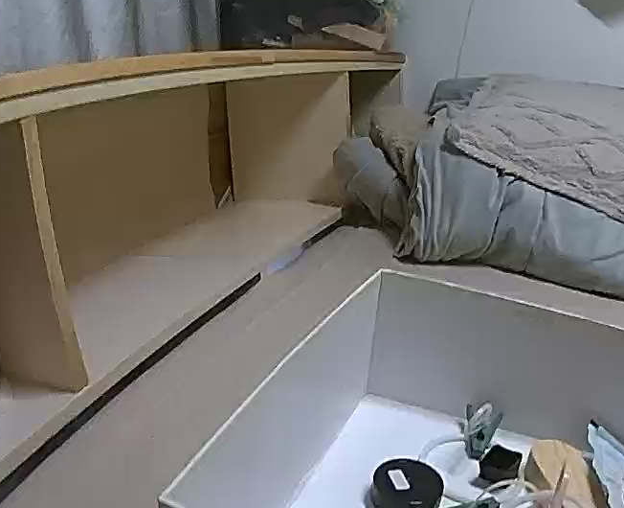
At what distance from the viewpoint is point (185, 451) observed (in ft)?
1.497

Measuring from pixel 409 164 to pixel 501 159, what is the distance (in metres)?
0.151

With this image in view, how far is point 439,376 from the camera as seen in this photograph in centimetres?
47.4

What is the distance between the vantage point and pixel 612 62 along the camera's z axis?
111.8cm

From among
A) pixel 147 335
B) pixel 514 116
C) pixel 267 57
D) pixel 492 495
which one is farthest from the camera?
pixel 514 116

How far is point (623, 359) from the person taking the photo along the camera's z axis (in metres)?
0.406

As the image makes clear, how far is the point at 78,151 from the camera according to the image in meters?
0.791

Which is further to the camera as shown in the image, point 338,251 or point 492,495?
point 338,251

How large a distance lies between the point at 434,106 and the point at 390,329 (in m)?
0.892

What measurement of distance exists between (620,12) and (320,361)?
113.2 cm

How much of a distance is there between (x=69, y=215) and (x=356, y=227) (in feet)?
1.640

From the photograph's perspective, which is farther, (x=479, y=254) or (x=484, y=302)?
(x=479, y=254)

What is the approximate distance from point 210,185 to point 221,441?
0.914 m

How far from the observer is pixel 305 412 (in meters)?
0.364

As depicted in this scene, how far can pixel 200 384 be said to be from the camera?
0.559 metres

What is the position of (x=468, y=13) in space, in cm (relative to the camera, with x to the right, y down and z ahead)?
(32.9, -55.8, 122.4)

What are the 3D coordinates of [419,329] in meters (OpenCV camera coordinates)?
(0.088, 0.061, 0.471)

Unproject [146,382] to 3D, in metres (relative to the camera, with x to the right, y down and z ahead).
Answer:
(-0.169, 0.124, 0.570)

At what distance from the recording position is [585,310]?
738 mm

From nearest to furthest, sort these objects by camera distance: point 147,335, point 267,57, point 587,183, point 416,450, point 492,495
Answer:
point 492,495 < point 416,450 < point 147,335 < point 267,57 < point 587,183

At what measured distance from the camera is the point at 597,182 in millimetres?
825

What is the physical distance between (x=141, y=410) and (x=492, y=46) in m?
1.085

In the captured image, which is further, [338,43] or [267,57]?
[338,43]
